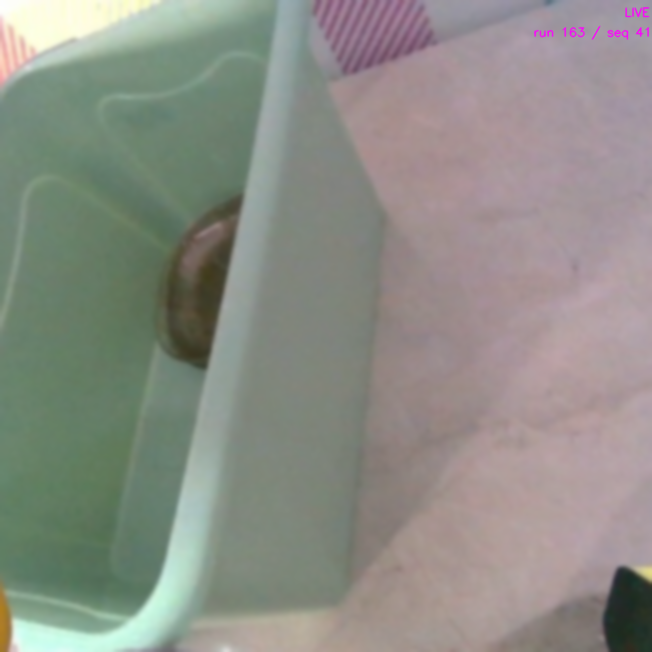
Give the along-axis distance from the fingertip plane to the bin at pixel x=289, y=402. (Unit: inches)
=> 7.4
